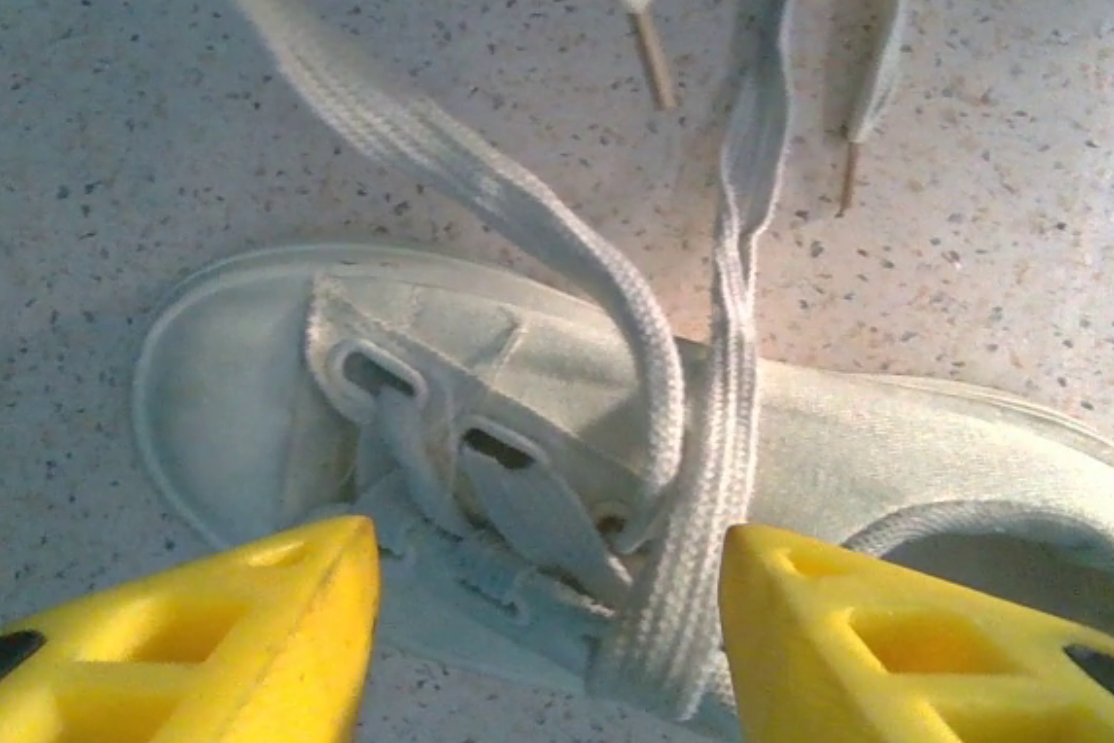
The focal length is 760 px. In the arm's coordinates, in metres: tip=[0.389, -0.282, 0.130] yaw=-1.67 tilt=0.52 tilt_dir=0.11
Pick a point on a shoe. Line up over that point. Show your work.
Shoe: at (498, 405)
Spot straight below the gripper: (579, 479)
Gap right in the picture: about -0.017 m
Gap up in the picture: about 0.011 m
Picture right, in the arm's axes = (cos(yaw), sin(yaw)) = (cos(-1.67), sin(-1.67)) = (-0.099, -0.995)
Picture up, in the arm's axes = (-sin(yaw), cos(yaw)) = (0.995, -0.099)
Move = gap right * picture right + gap up * picture up = -0.017 * (-0.099, -0.995) + 0.011 * (0.995, -0.099) = (0.013, 0.016) m
New position = tip + move = (0.389, -0.282) + (0.013, 0.016) = (0.402, -0.266) m
Distance to move = sqrt(0.013^2 + 0.016^2) = 0.021 m
Lined up before moving (within 0.02 m)? 0.021 >= 0.02, so no
